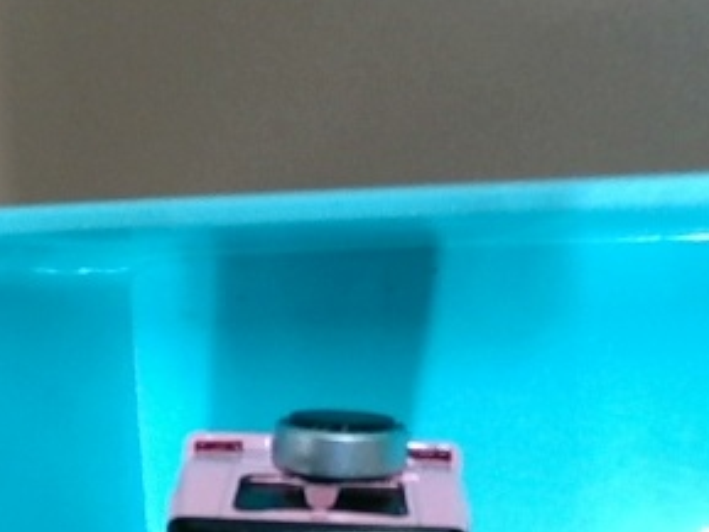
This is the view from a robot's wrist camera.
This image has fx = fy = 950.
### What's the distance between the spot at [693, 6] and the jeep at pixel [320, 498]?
14.9 centimeters.

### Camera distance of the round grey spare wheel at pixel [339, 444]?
15.1 centimeters.

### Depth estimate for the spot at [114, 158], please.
25.1 centimeters.

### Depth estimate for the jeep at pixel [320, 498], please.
14.8 centimeters.

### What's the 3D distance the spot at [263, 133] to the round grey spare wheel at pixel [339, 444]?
11.3 centimeters.

